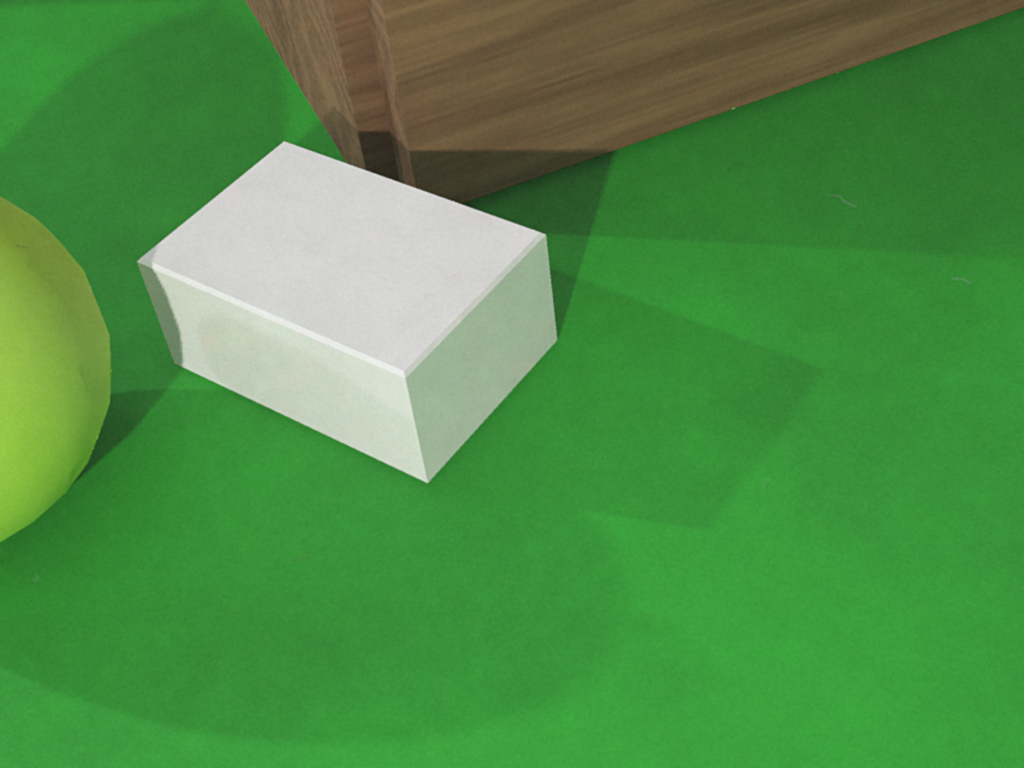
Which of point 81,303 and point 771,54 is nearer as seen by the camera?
point 81,303

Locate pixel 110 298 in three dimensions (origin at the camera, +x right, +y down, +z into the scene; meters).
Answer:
(-0.094, -0.020, 0.337)

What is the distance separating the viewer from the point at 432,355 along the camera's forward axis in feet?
0.883

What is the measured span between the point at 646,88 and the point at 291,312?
11.5cm

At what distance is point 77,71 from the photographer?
411 millimetres

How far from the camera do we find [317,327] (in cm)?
27.5

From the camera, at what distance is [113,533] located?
28.5cm

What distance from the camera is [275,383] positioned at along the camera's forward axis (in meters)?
0.295

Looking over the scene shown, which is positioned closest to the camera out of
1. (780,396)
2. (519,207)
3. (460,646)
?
(460,646)

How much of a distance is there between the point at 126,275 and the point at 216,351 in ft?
0.177

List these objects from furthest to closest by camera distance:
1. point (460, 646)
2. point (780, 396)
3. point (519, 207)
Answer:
1. point (519, 207)
2. point (780, 396)
3. point (460, 646)

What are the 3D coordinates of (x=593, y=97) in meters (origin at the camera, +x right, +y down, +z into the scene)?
(0.019, -0.068, 0.340)

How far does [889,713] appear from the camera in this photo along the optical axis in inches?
9.42

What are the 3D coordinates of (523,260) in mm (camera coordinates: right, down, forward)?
(2, -25, 286)

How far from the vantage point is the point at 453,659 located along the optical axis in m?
0.255

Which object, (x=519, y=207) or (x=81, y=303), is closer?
(x=81, y=303)

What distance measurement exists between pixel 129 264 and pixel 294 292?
0.080m

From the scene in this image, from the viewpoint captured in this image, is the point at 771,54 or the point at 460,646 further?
the point at 771,54

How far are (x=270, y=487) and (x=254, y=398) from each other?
0.98 inches

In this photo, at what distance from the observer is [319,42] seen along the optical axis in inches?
13.44

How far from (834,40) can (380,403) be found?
0.163 m

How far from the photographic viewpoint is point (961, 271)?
0.314 meters

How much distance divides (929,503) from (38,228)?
0.175 m
